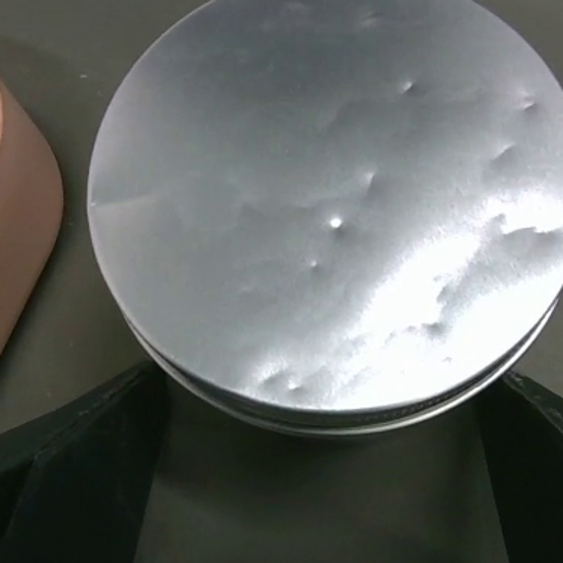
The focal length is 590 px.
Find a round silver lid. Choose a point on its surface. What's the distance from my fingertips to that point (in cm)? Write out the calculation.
Where the fingertips would meet: pixel (317, 376), depth ≈ 14.9 cm
Round silver lid: pixel (338, 181), depth ≈ 9.3 cm
Forward = object depth - fingertip depth = 9.3 - 14.9 = -5.6 cm
Right of the fingertips ≈ 0.3 cm
Down from the fingertips ≈ -3.8 cm
Straight-line distance = √(forward² + right² + down²) = √((-5.6)² + 0.3² + (-3.8)²) = 6.8 cm
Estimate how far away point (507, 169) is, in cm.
9.3
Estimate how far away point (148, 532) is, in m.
0.144
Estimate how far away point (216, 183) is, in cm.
9.3
